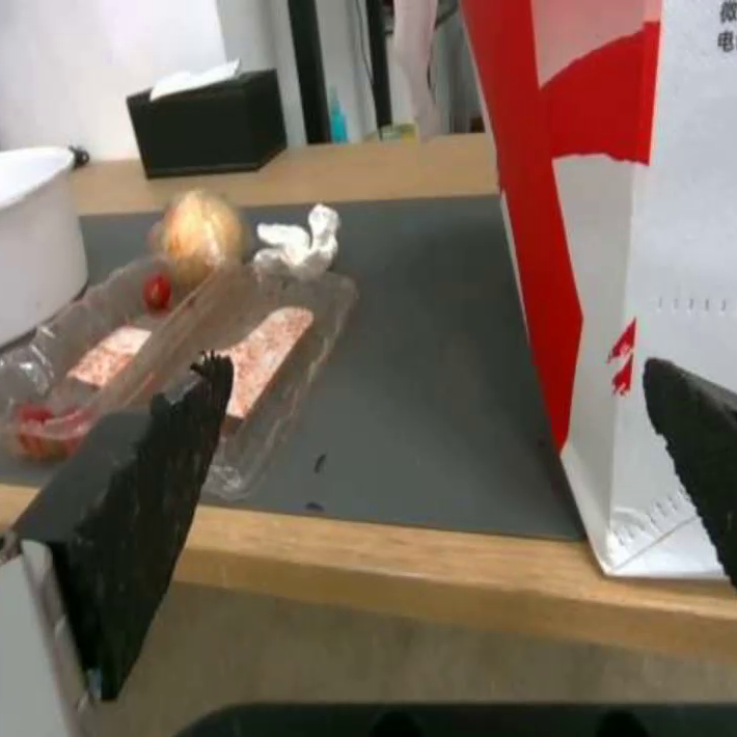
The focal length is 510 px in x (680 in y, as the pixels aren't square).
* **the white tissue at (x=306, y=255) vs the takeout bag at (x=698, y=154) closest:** takeout bag
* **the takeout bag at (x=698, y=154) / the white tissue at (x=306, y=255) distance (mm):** 354
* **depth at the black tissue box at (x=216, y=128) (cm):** 80
